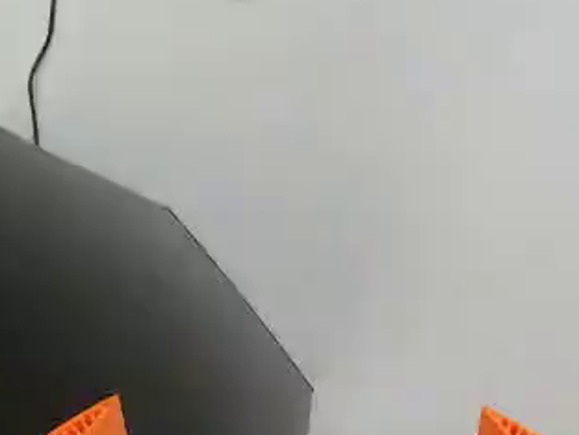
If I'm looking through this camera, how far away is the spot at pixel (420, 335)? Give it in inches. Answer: 33.2 inches
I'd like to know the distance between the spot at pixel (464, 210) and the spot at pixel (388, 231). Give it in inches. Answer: 6.0 inches
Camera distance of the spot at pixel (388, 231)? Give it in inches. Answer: 34.9 inches
